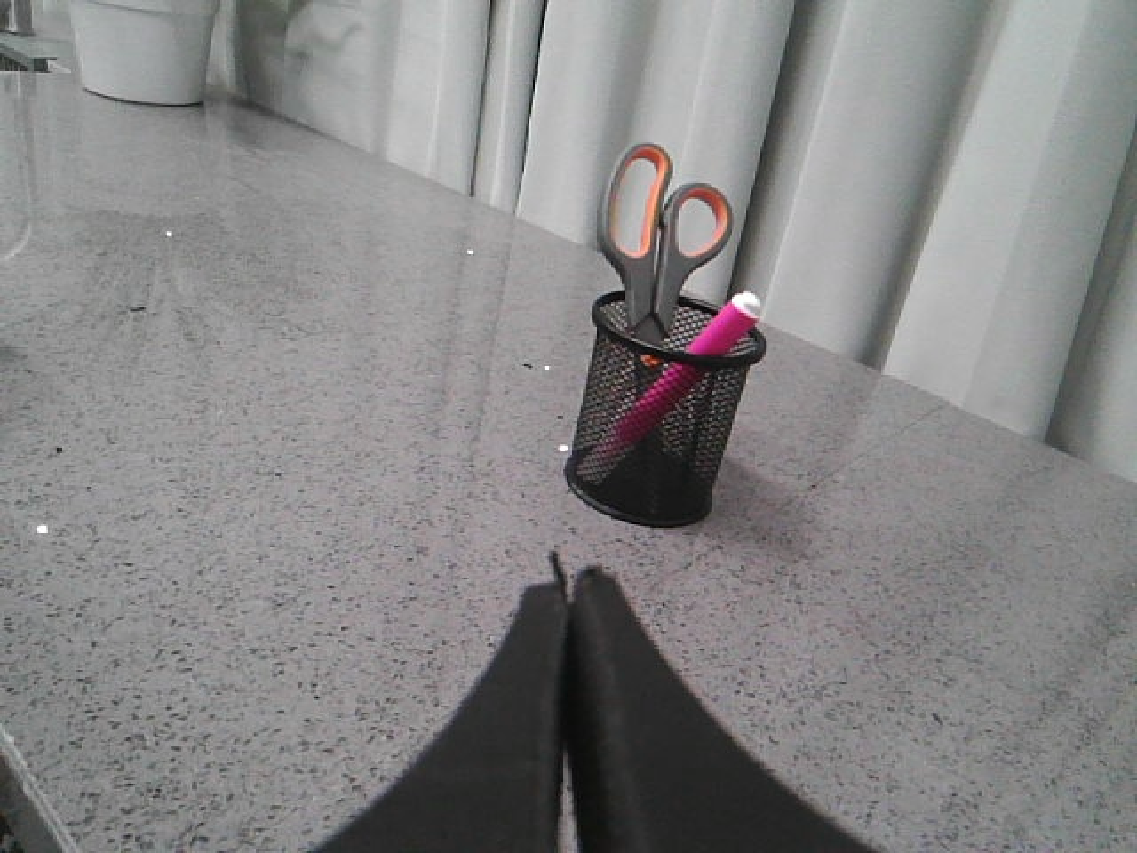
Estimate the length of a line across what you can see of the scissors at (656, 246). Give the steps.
Real size ≈ 5.9 cm
Edges: (601, 212), (694, 271)
Apparent size = √((694 − 601)² + (271 − 212)²) = 110 px
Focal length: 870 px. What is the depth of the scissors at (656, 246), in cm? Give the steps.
Depth = focal length × real size / apparent size = 870 × 5.9 / 110 = 46.7 cm
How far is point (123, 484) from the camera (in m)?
0.383
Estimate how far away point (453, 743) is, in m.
0.076
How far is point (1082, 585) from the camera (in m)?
0.471
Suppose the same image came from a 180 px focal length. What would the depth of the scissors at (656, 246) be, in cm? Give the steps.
Depth = focal length × real size / apparent size = 180 × 5.9 / 110 = 9.7 cm
